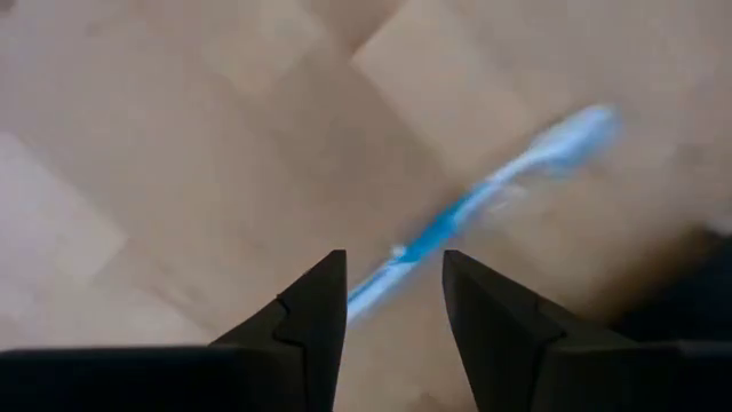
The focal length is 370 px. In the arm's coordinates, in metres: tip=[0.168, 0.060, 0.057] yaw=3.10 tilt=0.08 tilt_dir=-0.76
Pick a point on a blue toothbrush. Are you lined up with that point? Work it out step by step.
Blue toothbrush: at (451, 220)
Going straight down, the gripper lands at: (395, 199)
Gap right in the image ≈ 0.026 m
Gap up in the image ≈ -0.009 m
Image right, in the arm's axes = (cos(yaw), sin(yaw)) = (cos(3.10), sin(3.10)) = (-0.999, 0.042)
Image up, in the arm's axes = (-sin(yaw), cos(yaw)) = (-0.042, -0.999)
Move = gap right * image right + gap up * image up = 0.026 * (-0.999, 0.042) + (-0.009) * (-0.042, -0.999) = (-0.026, 0.010) m
Goal = tip + move = (0.168, 0.060) + (-0.026, 0.010) = (0.142, 0.070) m
Distance to move = sqrt((-0.026)^2 + 0.010^2) = 0.028 m
Lined up (within 0.02 m)? 0.028 >= 0.02, so no
